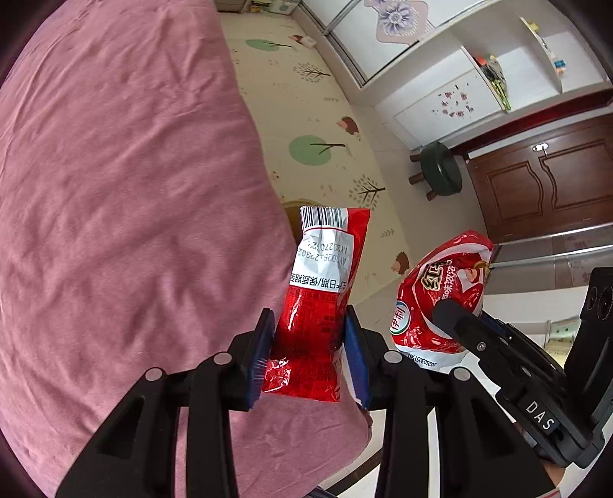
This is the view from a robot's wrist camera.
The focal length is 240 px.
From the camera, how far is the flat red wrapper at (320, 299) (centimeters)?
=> 10.2 centimeters
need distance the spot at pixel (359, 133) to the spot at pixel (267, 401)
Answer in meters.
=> 1.247 meters
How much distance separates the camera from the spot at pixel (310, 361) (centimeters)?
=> 9.9 centimeters
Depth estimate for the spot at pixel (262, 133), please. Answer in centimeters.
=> 83.3 centimeters
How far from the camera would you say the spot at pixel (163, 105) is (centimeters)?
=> 20.2 centimeters
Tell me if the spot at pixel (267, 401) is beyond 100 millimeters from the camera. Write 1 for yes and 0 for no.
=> 1
